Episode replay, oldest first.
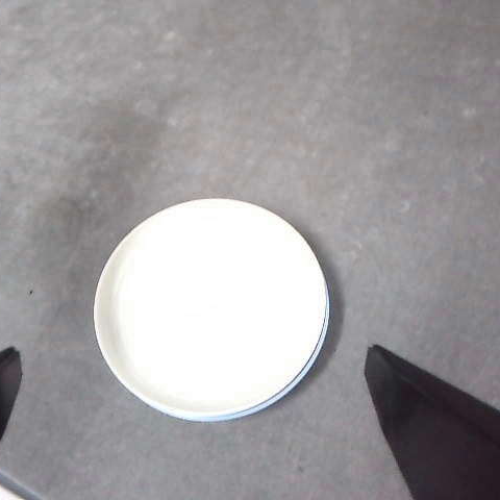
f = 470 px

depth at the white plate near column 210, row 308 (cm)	43.3
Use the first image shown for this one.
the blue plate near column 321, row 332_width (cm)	21.1
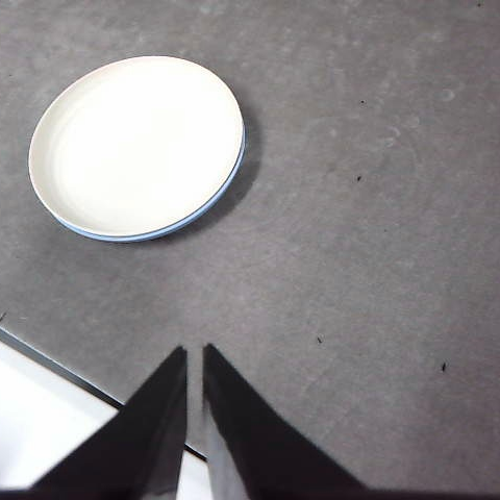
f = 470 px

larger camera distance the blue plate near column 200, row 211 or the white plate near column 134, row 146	white plate
